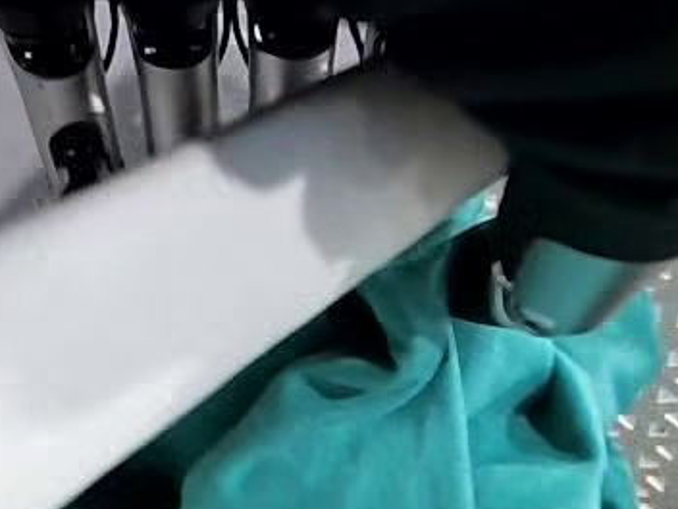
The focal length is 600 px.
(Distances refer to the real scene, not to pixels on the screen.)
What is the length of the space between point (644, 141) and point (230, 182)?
44 mm

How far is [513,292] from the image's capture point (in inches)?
4.15

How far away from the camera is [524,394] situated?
0.414ft

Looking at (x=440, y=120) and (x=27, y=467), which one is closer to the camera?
(x=27, y=467)

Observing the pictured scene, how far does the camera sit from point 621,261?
89mm

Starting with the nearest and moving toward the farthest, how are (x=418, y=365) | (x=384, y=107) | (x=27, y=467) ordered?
(x=27, y=467) < (x=384, y=107) < (x=418, y=365)

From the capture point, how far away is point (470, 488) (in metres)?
0.105

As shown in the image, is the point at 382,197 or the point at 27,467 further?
the point at 382,197

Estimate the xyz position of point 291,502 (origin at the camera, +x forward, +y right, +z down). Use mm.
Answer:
(97, -8, 40)

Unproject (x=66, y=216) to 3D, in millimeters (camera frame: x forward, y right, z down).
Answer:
(65, -31, -4)

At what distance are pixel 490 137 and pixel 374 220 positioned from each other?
0.068ft

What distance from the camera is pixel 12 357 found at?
5.9 centimetres

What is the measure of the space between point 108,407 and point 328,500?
0.049 metres

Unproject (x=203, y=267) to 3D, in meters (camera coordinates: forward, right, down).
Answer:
(0.071, -0.016, 0.002)

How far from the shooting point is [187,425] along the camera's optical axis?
10.5cm

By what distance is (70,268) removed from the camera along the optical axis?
2.48 inches

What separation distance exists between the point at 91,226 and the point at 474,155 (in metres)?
0.057

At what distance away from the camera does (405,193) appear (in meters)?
0.089

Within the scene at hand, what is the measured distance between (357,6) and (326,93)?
18mm

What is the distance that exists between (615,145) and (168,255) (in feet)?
0.162

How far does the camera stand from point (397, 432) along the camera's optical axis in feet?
0.341

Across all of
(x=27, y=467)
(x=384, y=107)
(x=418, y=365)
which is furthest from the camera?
(x=418, y=365)

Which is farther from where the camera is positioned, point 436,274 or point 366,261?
point 436,274
